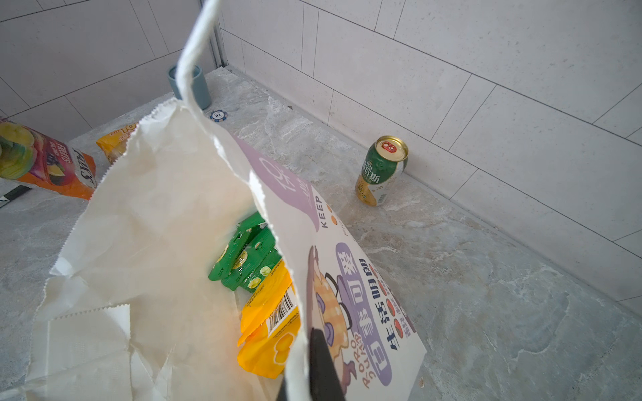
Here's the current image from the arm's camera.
<question>So is the spot at pixel (485, 337) further from the camera than 500 mm, would you say? Return a boolean.</question>
<answer>False</answer>
<question>Are the camera and the spot at pixel (121, 78) more than 990 mm apart? Return a boolean.</question>
<answer>False</answer>
<question>the depth at the spot at pixel (409, 182) in mm?</question>
<answer>About 481 mm from the camera.</answer>
<question>What's the distance to the spot at pixel (321, 327) from the camera position in mm?</question>
<answer>The depth is 97 mm.</answer>
